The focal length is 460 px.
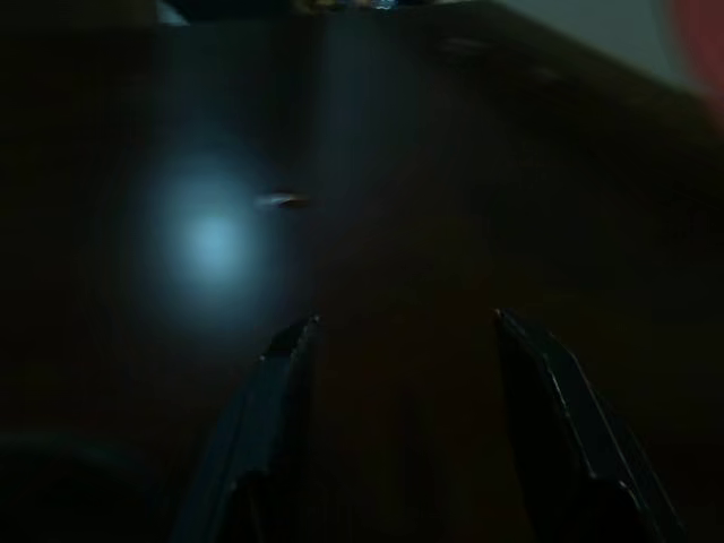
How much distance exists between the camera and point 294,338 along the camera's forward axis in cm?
9.4

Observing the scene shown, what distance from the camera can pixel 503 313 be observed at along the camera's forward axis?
0.338 ft

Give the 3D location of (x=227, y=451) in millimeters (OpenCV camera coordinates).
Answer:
(-20, 27, 68)

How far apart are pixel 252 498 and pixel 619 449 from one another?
0.053 metres

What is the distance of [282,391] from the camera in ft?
0.254

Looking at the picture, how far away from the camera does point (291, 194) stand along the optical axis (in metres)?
0.281

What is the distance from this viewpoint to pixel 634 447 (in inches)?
2.69

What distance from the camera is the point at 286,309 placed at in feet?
0.700

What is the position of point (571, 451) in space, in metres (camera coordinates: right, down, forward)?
(0.030, 0.027, 0.067)

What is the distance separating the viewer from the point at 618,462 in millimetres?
65

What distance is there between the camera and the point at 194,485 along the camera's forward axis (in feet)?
0.210

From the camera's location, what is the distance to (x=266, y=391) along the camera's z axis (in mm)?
78

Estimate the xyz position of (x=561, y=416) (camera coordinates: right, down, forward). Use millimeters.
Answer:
(30, 23, 71)
